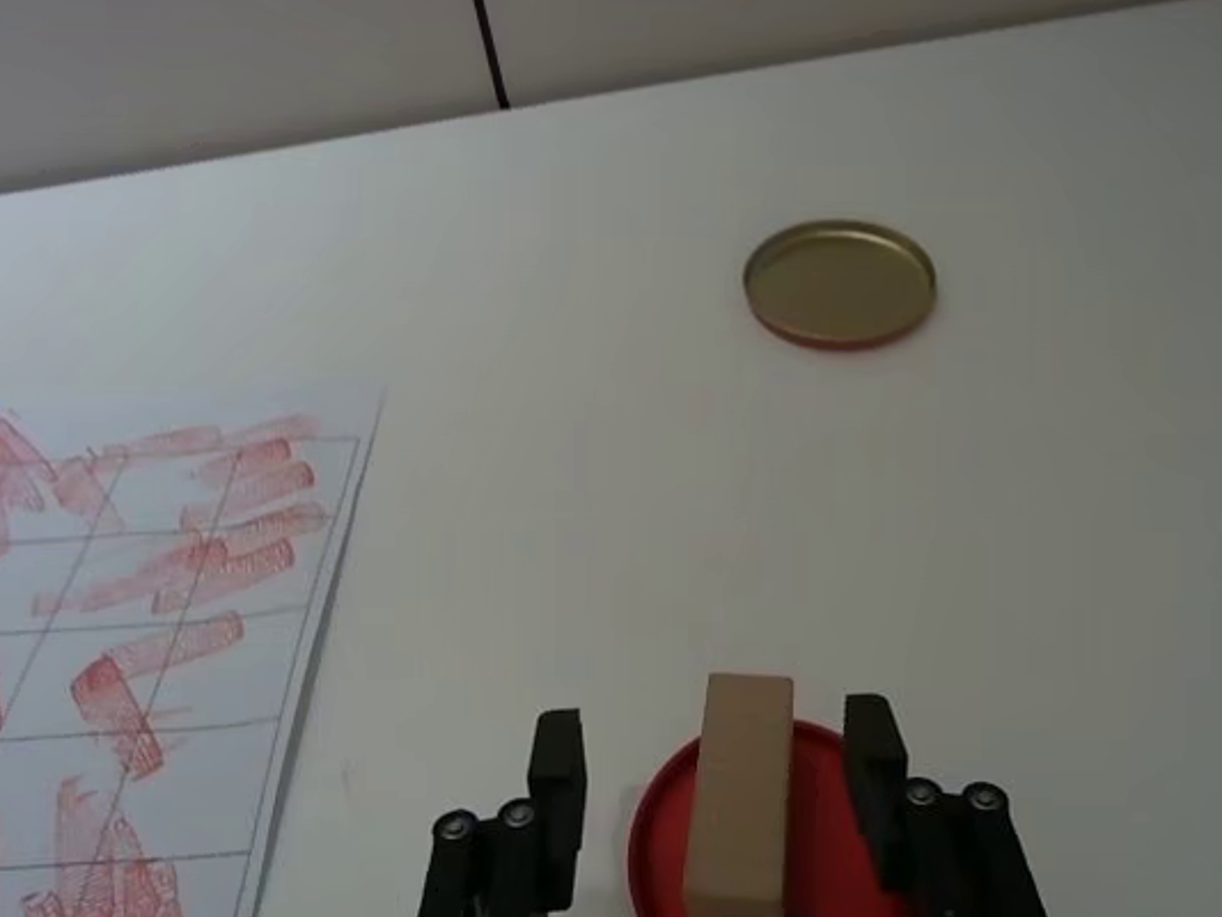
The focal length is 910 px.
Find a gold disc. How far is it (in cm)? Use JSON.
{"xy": [826, 285], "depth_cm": 31.2}
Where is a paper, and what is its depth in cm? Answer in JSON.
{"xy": [150, 551], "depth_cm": 26.6}
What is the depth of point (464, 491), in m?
0.271
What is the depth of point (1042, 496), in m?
0.258
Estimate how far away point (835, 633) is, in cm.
23.6
